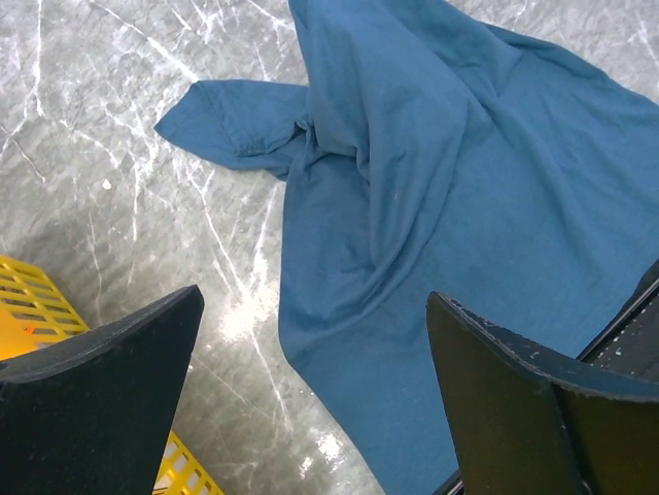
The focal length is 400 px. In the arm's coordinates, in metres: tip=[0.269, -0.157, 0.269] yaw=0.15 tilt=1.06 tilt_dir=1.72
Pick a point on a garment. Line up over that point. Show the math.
Garment: at (454, 155)
Spot straight below the gripper: (321, 314)
Offset right in the picture ≈ 0.119 m
Offset up in the picture ≈ 0.143 m
Picture right, in the arm's axes = (cos(yaw), sin(yaw)) = (cos(0.15), sin(0.15)) = (0.989, 0.149)
Picture up, in the arm's axes = (-sin(yaw), cos(yaw)) = (-0.149, 0.989)
Move = offset right × picture right + offset up × picture up = 0.119 × (0.989, 0.149) + 0.143 × (-0.149, 0.989) = (0.096, 0.159) m
New position = tip + move = (0.269, -0.157) + (0.096, 0.159) = (0.365, 0.002) m
Distance to move = √(0.096² + 0.159²) = 0.186 m
Lined up to begin with (within 0.02 m)? 0.186 ≥ 0.02, so no
